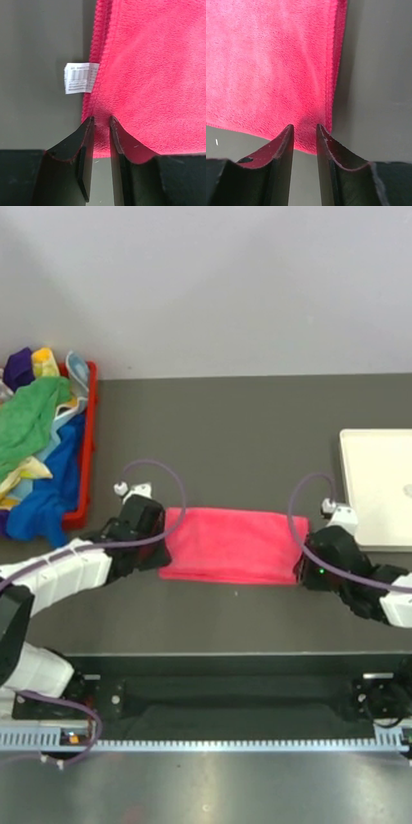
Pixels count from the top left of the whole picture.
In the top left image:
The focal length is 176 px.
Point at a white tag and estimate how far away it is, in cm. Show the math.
Position in the image: (81, 77)
Edges: (64, 78), (95, 78)
Apparent size = 95 - 64 = 31 px
Actual size ≈ 2.5 cm
Distance = focal length * actual size / apparent size = 176 * 2.5 / 31 = 14.2 cm
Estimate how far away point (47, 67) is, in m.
0.14
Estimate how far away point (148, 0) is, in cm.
12.9
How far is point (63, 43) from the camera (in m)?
0.14
